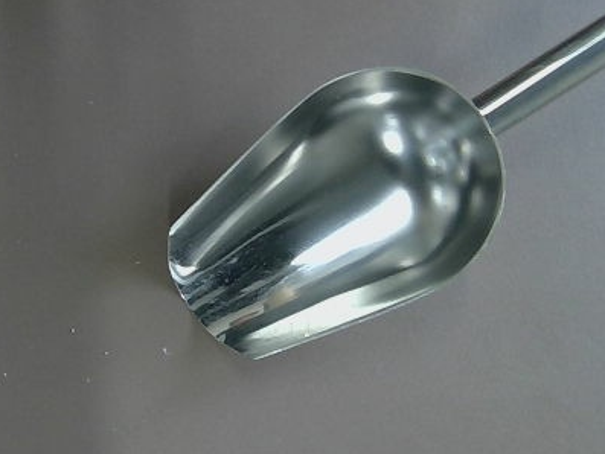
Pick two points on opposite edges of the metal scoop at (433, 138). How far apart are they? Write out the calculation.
Physical size: about 8.0 cm
Edge pixels: (375, 68), (498, 216)
Apparent size = sqrt((498 - 375)^2 + (216 - 68)^2) = 192 px
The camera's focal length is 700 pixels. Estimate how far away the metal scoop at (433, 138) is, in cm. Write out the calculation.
Distance from the camera = focal length * physical size / apparent size = 700 * 8.0 / 192 = 29.2 cm
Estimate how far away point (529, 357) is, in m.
0.33
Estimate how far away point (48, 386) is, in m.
0.33
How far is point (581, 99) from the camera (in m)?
0.33
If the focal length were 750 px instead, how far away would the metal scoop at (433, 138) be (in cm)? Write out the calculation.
Distance from the camera = focal length * physical size / apparent size = 750 * 8.0 / 192 = 31.2 cm
